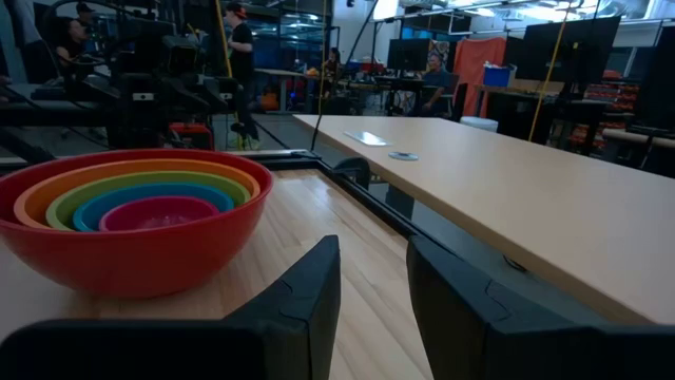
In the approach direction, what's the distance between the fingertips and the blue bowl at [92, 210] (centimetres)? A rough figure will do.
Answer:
around 25 centimetres
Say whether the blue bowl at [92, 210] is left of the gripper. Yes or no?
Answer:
yes
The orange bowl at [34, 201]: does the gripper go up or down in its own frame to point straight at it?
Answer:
down
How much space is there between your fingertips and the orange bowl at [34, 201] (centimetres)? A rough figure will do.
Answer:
around 39 centimetres
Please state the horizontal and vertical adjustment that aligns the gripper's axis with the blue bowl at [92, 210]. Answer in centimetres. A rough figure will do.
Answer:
left 29 centimetres, down 10 centimetres
